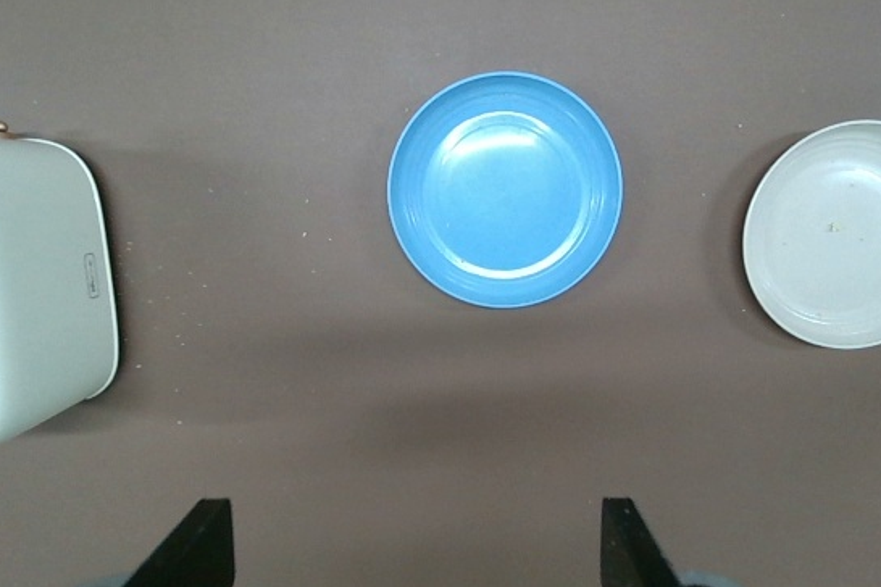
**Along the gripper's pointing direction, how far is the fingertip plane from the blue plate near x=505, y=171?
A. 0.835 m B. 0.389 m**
B. 0.389 m

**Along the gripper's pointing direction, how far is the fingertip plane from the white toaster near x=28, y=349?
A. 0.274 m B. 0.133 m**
A. 0.274 m

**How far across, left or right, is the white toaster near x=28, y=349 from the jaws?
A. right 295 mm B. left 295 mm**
B. left 295 mm

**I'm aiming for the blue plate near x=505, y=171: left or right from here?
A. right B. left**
A. right

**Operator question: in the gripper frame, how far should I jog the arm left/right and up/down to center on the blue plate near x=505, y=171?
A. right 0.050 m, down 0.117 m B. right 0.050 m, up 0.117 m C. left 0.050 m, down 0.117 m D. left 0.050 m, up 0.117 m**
B. right 0.050 m, up 0.117 m

